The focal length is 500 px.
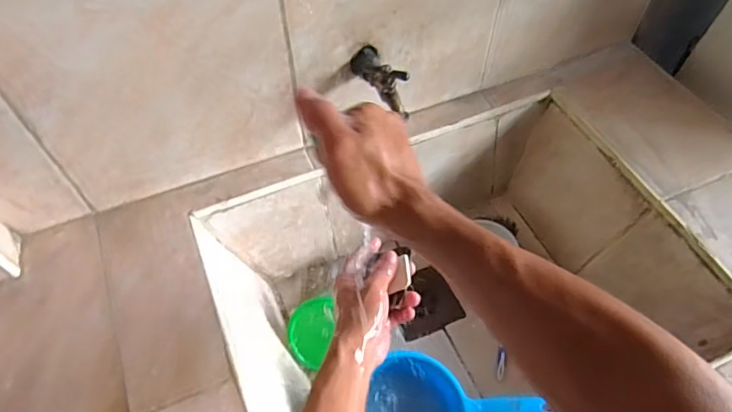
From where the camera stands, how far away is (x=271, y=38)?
1.981ft

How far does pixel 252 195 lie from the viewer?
71.2 centimetres

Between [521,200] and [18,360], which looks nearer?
[18,360]

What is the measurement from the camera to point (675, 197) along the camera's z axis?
27.19 inches

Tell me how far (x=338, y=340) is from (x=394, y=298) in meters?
0.078

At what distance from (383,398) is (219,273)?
0.274 metres

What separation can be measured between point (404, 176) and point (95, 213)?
1.826 ft

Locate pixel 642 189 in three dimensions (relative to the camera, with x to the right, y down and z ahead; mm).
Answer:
(394, -22, 704)

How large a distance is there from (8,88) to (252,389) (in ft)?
1.337

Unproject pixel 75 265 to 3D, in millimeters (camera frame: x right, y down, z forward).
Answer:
(-380, 80, 649)

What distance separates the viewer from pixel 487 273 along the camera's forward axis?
0.892 feet

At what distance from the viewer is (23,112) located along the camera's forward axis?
21.60 inches

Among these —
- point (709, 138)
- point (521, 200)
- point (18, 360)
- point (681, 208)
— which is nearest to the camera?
point (18, 360)

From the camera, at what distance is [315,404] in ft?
1.240

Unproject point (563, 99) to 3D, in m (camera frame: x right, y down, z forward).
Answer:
(0.323, -0.172, 0.823)

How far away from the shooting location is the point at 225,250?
2.385 ft

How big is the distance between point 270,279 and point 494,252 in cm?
60.1

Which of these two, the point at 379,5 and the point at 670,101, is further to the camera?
the point at 670,101

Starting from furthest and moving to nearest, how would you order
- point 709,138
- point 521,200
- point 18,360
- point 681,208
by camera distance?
1. point 521,200
2. point 709,138
3. point 681,208
4. point 18,360

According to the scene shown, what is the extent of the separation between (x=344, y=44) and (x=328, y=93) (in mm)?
77

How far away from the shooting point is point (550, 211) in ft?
2.748

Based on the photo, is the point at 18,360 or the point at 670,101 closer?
the point at 18,360

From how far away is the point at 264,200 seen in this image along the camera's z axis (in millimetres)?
725
